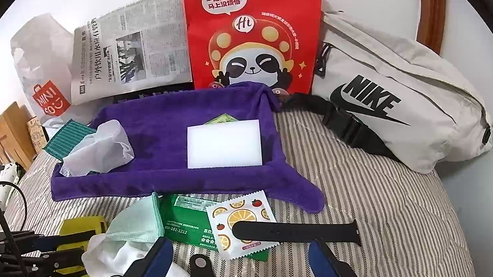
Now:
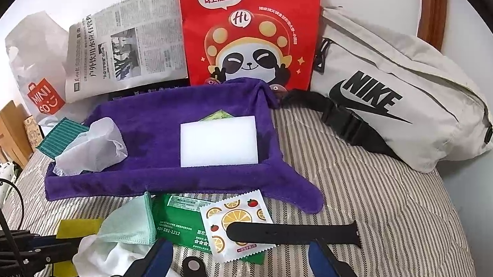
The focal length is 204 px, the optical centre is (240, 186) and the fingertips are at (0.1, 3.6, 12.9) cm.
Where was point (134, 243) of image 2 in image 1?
[142, 241]
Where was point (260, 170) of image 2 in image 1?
[264, 172]
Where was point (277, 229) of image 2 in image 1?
[280, 227]
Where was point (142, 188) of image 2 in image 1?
[149, 189]
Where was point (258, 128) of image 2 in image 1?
[262, 131]
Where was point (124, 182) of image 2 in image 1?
[131, 183]
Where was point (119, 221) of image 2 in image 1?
[127, 221]
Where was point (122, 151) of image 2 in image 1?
[129, 153]
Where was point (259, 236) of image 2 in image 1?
[263, 234]
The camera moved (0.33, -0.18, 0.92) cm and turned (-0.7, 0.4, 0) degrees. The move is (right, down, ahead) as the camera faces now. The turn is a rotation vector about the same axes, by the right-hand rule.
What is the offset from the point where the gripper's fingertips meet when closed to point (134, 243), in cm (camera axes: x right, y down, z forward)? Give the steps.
Match in image 1: (142, 241)
Lens distortion: too large to triangulate
Estimated depth ≈ 15.9 cm
Right of the camera ≈ -9.5 cm
Down from the camera ≈ 5.1 cm
From the fingertips = (right, down, depth) - fingertips = (-9.5, 5.1, 15.9) - (0.1, 3.6, 12.9) = (-9.6, 1.5, 3.0) cm
If I closed now, would that point be between the fingertips? no
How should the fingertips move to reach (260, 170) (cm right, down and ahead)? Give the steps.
Match in image 1: (264, 172)
Lens distortion: small
Corrected for the turn = (264, 172) rotated by (0.7, -0.4, 0) degrees = (263, 170)
Shift in x = 263 - 260 = 3 px, too small to triangulate
Estimated depth ≈ 19.6 cm
Right of the camera = (x - centre x) × depth / focal length = (260 - 240) × 19.6 / 204 = 1.9 cm
Down from the camera = (y - centre y) × depth / focal length = (170 - 186) × 19.6 / 204 = -1.5 cm
From the fingertips = (right, down, depth) - fingertips = (1.9, -1.5, 19.6) - (0.1, 3.6, 12.9) = (1.8, -5.1, 6.7) cm
If I closed now, would that point be between the fingertips? no
